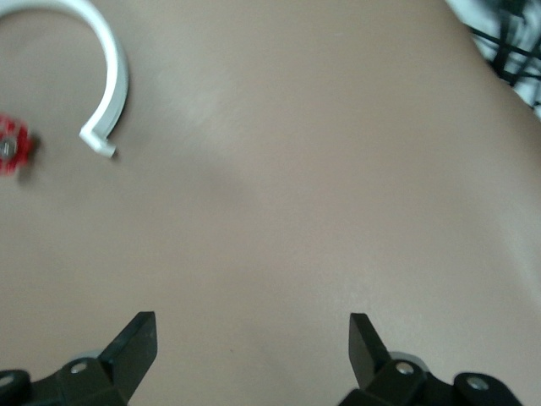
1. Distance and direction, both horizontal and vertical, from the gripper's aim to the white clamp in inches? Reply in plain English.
Pointing the fingers straight at the white clamp calls for a shift of 5.9 in to the left and 4.9 in up.
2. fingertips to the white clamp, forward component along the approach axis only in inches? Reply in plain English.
Looking down the gripper's axis, the fingertips are behind the white clamp by 5.8 in.
